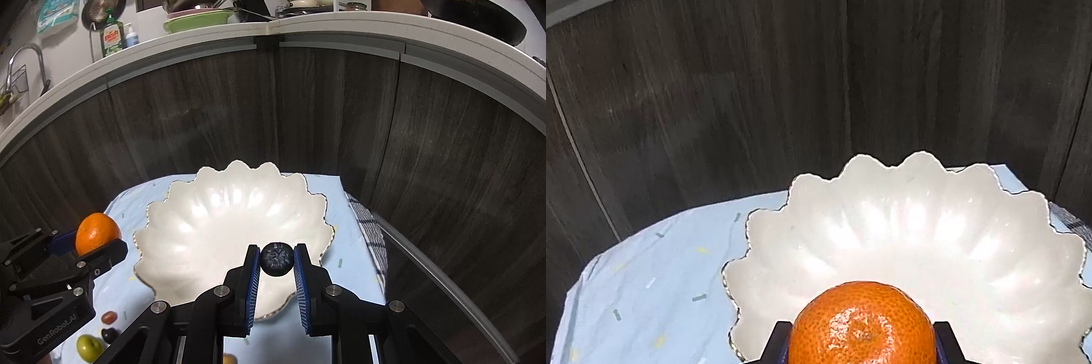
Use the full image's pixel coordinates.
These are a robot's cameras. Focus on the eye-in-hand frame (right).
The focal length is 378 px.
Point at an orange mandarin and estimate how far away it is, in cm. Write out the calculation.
Pixel: (863, 355)
Edges: (787, 356), (936, 356)
Size in pixels = 936 - 787 = 149 px
Real size ≈ 3.9 cm
Depth = focal length × real size / size in pixels = 378 × 3.9 / 149 = 9.9 cm
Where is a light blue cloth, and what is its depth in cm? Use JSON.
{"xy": [633, 328], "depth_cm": 30.1}
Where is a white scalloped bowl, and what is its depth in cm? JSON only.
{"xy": [928, 217], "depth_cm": 37.3}
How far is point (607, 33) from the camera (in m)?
0.30
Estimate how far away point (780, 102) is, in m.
0.54
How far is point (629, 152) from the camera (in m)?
0.39
